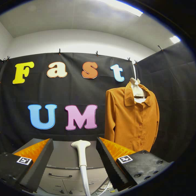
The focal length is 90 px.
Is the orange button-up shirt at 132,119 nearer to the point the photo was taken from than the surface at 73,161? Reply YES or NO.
NO

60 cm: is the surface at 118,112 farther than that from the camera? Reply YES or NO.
NO

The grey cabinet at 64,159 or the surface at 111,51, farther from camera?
the surface at 111,51

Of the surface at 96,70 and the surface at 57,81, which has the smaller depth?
the surface at 57,81

